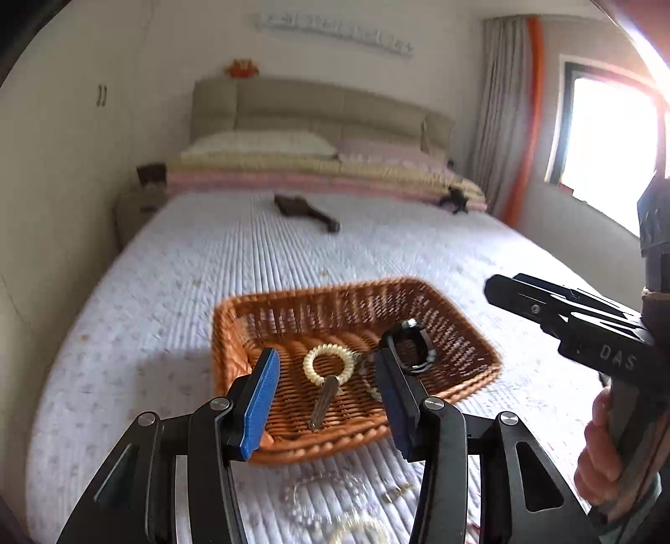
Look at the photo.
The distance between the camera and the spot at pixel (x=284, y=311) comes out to 300 mm.
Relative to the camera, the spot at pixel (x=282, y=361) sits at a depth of 280 mm.
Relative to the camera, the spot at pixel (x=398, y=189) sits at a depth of 1186 mm.
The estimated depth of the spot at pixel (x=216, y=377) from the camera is 189 mm.
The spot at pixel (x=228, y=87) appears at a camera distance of 1138 mm.
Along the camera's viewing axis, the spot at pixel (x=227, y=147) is 938 mm out.
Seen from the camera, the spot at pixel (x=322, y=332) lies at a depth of 323 mm.
